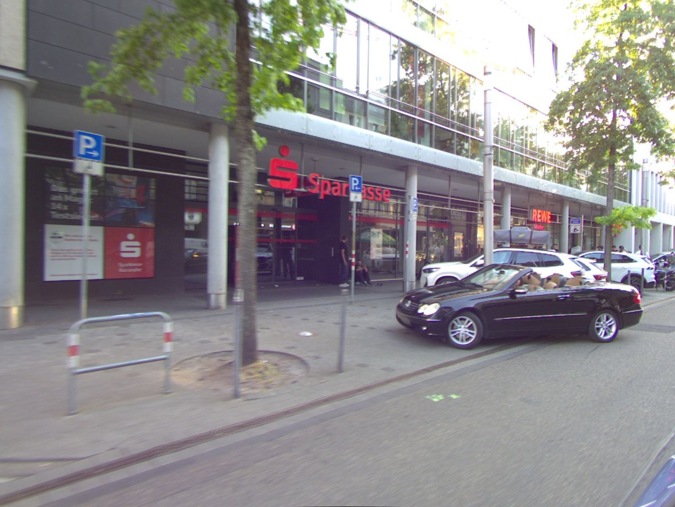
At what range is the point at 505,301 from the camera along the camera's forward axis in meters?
6.88

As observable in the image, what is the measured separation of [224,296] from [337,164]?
5356mm

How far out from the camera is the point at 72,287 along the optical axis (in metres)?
10.1

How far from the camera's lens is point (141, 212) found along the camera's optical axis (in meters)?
11.0

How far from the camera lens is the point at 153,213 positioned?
11.2m

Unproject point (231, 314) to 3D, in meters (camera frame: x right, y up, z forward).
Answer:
(-2.19, -1.22, 8.81)

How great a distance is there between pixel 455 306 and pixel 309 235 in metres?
10.6

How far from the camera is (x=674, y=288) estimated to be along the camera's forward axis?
1762 centimetres

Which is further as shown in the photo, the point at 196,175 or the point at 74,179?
the point at 74,179

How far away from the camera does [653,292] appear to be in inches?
621

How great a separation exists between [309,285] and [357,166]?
4216mm

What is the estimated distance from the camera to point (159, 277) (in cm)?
1131

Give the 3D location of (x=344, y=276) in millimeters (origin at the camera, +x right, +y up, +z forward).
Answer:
(263, -793, 14928)

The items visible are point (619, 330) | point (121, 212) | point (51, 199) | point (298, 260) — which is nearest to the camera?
point (619, 330)

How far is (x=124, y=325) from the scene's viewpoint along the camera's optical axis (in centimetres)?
735

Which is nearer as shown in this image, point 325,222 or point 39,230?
point 39,230

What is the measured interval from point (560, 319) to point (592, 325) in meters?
0.64

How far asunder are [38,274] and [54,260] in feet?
1.43

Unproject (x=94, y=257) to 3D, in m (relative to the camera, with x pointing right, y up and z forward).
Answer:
(-5.91, -0.08, 10.37)

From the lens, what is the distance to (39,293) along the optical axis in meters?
9.64

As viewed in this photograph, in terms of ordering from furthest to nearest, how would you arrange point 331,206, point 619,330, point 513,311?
point 331,206
point 619,330
point 513,311

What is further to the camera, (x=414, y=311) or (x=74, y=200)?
(x=74, y=200)

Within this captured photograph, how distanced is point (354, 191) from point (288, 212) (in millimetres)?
5242
